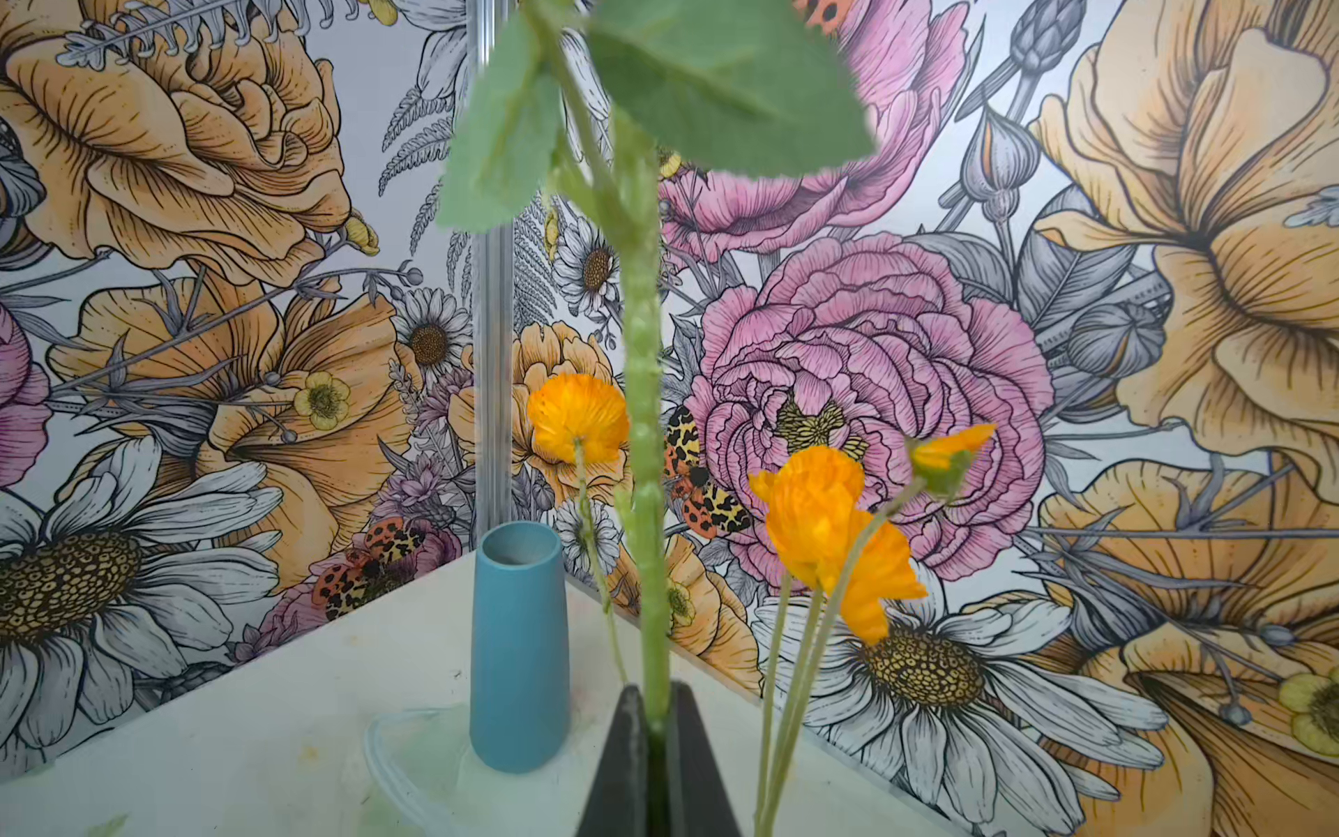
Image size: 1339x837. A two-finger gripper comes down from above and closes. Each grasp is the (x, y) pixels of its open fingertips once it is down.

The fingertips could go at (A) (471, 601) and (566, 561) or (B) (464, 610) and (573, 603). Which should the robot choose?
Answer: A

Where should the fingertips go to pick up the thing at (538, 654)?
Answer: [[464, 581], [573, 577]]

